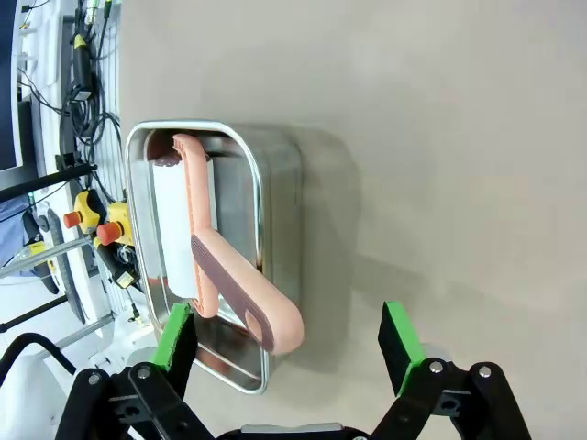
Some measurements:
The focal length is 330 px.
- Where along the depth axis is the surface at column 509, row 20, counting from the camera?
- about 11 centimeters
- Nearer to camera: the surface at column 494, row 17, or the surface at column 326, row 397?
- the surface at column 494, row 17
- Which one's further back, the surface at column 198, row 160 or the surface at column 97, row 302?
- the surface at column 97, row 302
